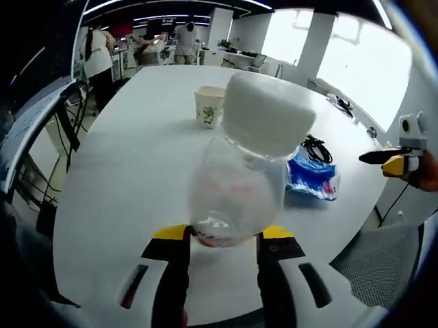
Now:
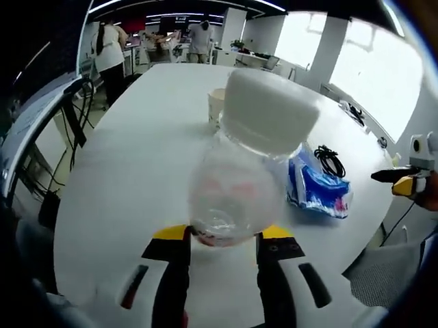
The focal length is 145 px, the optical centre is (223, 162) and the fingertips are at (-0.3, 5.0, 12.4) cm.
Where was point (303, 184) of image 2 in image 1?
[288, 167]
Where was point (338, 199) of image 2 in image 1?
[325, 182]
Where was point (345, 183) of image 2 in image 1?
[331, 166]
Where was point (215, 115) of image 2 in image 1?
[202, 111]
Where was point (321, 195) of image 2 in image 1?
[308, 179]
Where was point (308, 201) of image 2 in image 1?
[294, 183]
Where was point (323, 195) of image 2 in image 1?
[309, 179]
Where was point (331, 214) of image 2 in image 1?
[319, 196]
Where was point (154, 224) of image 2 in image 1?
[153, 223]
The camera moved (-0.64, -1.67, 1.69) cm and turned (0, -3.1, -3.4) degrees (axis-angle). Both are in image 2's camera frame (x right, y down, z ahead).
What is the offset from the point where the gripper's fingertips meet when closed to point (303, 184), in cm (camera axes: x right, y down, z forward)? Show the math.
Match in image 1: (288, 167)
Lens distortion: too large to triangulate
Depth ≈ 19.0 cm
Right of the camera ≈ 11.9 cm
Down from the camera ≈ 3.2 cm
Offset = (right, down, depth) - fingertips = (11.9, 3.2, 19.0) - (-0.3, 5.0, 12.4) = (12.2, -1.8, 6.6) cm
Between the fingers? no
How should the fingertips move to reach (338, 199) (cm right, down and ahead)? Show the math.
Match in image 1: (325, 182)
Lens distortion: too large to triangulate
Depth ≈ 20.3 cm
Right of the camera ≈ 21.7 cm
Down from the camera ≈ 6.9 cm
Offset = (right, down, depth) - fingertips = (21.7, 6.9, 20.3) - (-0.3, 5.0, 12.4) = (22.0, 1.9, 7.9) cm
Between the fingers? no
